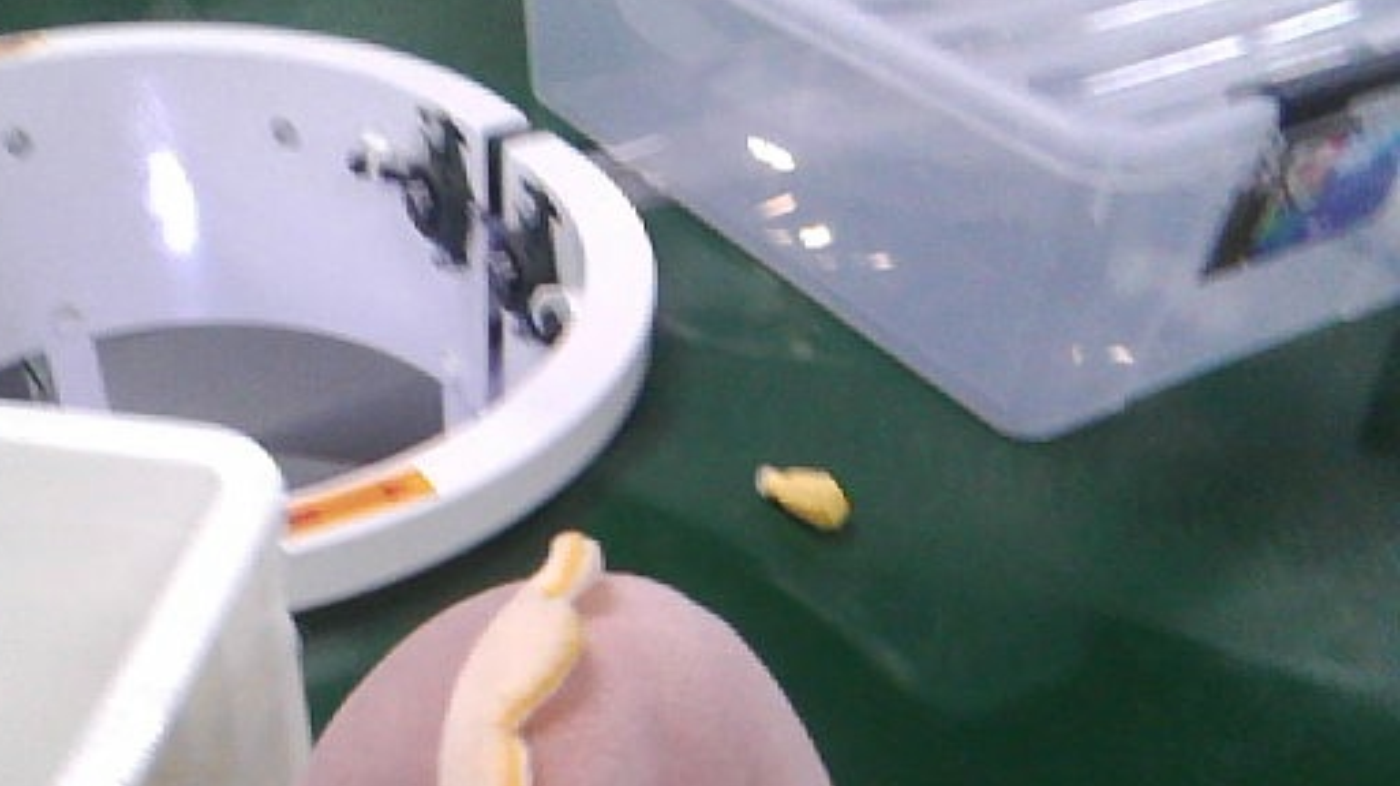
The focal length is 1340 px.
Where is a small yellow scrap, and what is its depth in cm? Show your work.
Location: (800, 495)
Endpoints: (757, 468), (850, 514)
Apparent size = √((850 - 757)² + (514 - 468)²) = 104 px
Actual size ≈ 5.3 cm
Depth = focal length × actual size / apparent size = 1340 × 5.3 / 104 = 68.3 cm
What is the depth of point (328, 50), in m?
1.005
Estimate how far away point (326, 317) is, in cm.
111.9
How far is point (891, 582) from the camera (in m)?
0.629
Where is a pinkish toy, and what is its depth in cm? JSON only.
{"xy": [678, 730], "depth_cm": 12.8}
